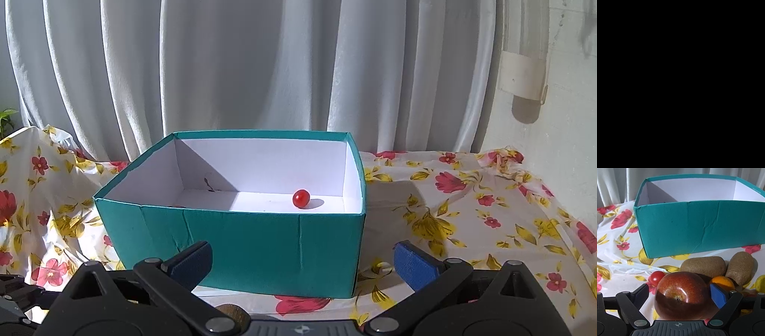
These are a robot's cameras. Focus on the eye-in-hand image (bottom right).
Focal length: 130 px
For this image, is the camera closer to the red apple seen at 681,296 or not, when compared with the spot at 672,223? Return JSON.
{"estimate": true}

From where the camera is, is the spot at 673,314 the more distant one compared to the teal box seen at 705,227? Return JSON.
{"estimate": false}

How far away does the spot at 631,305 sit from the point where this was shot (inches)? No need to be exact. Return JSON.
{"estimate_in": 3}

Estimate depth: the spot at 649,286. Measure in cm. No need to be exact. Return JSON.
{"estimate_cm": 20}

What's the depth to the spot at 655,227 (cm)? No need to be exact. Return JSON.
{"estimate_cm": 20}

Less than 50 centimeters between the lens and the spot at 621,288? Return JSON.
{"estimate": true}

